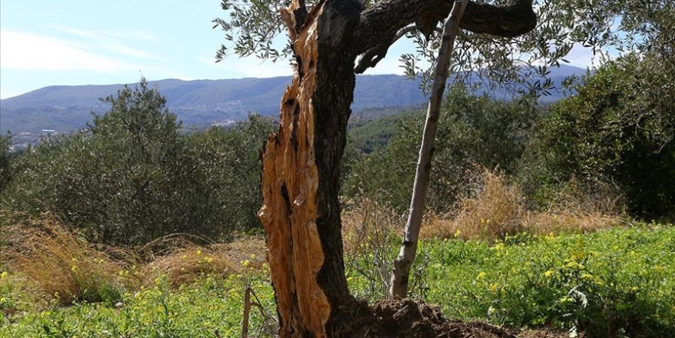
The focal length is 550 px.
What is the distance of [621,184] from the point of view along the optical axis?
12555 mm

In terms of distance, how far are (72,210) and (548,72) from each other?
11.3m

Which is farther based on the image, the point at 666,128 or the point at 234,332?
the point at 666,128

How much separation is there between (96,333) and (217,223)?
1066 centimetres

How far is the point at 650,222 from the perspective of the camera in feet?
37.7

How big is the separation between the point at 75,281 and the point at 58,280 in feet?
0.73

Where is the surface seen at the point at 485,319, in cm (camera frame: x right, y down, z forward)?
(105, 107, 395)

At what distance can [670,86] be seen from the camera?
21.7 feet

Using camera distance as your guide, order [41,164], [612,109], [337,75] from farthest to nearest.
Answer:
[41,164] > [612,109] > [337,75]

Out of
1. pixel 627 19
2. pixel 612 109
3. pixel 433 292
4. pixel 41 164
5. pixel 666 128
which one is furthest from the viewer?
pixel 41 164

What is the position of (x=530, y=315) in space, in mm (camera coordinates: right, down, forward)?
(1359, 1029, 3906)

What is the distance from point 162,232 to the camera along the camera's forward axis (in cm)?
1262

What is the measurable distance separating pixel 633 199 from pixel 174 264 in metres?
10.2

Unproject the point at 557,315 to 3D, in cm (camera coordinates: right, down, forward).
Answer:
(150, 100, 379)

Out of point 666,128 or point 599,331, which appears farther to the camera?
point 666,128

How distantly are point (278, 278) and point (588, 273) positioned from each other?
7.74ft

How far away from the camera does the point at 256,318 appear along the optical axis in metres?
4.23

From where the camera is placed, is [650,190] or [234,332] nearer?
[234,332]

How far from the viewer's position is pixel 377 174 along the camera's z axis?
2086cm

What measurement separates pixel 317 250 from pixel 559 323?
1.91 m

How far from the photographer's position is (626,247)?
6480 millimetres

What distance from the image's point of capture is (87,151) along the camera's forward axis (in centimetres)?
1320

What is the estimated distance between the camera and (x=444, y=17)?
4.23 meters
